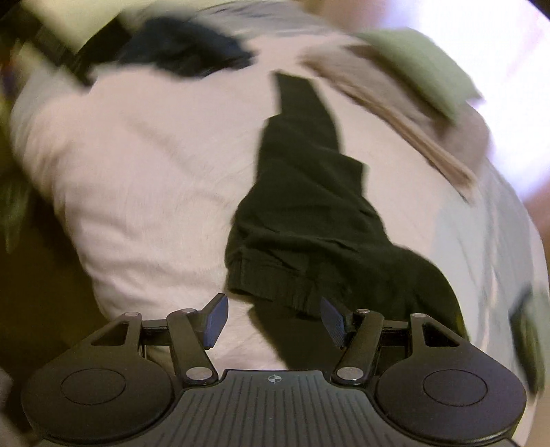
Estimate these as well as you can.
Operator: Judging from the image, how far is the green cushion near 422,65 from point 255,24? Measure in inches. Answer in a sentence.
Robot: Between the green cushion near 422,65 and point 255,24, the distance is 25.4 in.
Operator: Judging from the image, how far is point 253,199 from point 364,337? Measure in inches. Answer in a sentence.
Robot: Between point 253,199 and point 364,337, the distance is 11.7 in.
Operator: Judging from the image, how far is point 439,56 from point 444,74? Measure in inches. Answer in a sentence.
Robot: Between point 439,56 and point 444,74, the distance is 4.3 in.
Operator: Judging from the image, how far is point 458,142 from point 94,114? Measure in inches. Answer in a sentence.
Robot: Between point 458,142 and point 94,114, the distance is 40.2 in.
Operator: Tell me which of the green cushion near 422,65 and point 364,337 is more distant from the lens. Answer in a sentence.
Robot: In this photo, of the green cushion near 422,65 and point 364,337, the more distant one is the green cushion near 422,65.
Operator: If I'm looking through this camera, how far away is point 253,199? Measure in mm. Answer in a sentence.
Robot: The range from the camera to point 253,199 is 354 mm.
